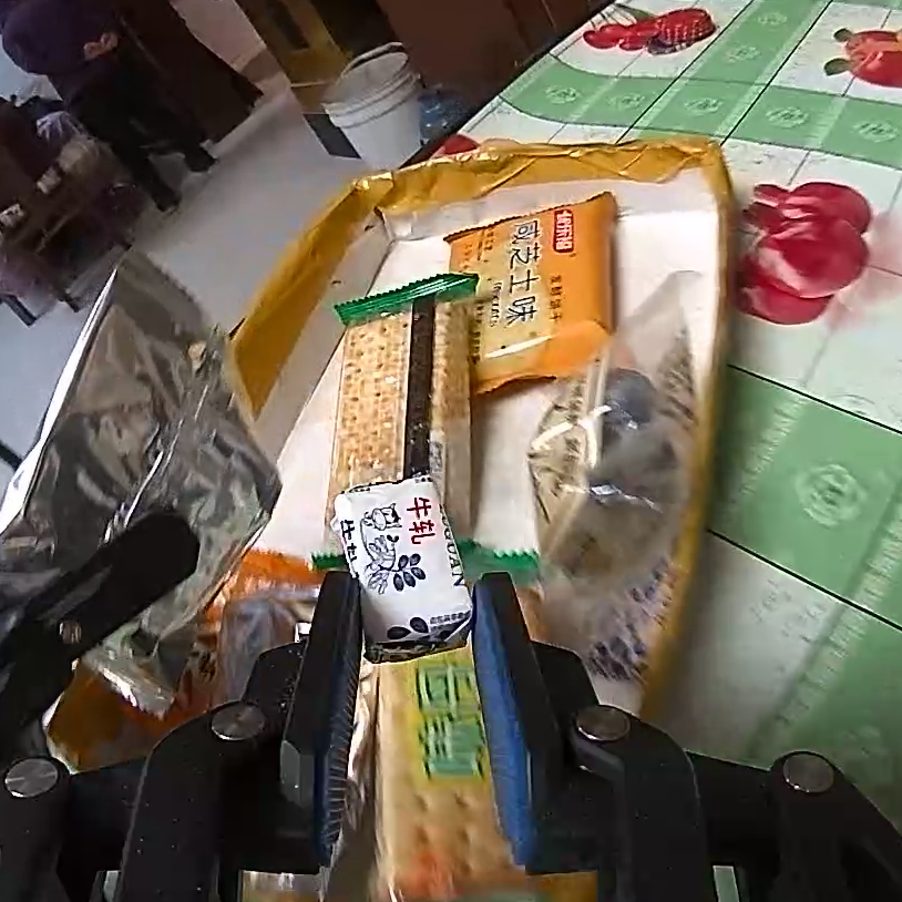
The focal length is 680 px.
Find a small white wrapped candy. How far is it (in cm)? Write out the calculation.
Position in the image: (403, 570)
Opposite edges: (357, 579), (458, 551)
Size in pixels = √((458 - 357)² + (579 - 551)²) = 105 px
Actual size ≈ 1.9 cm
Depth = focal length × actual size / size in pixels = 680 × 1.9 / 105 = 12.3 cm
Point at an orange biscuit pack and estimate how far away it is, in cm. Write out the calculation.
Position in the image: (531, 293)
Opposite edges: (474, 307), (613, 280)
Size in pixels = √((613 - 474)² + (307 - 280)²) = 142 px
Actual size ≈ 5.7 cm
Depth = focal length × actual size / size in pixels = 680 × 5.7 / 142 = 27.3 cm
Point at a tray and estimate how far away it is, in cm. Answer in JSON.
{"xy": [531, 165], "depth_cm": 29.5}
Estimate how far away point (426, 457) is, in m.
0.225
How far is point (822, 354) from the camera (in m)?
0.203
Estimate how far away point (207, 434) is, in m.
0.173
